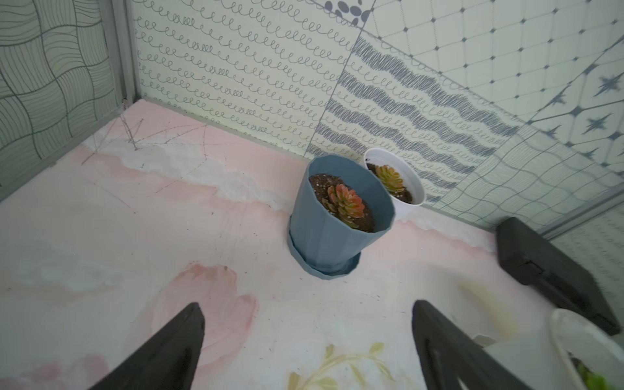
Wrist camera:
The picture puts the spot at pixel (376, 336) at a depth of 12.5 inches.
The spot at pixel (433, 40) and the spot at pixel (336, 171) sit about 11.1 inches from each other.
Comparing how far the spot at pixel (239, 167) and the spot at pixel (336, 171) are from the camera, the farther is the spot at pixel (239, 167).
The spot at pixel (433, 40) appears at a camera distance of 15.2 inches.
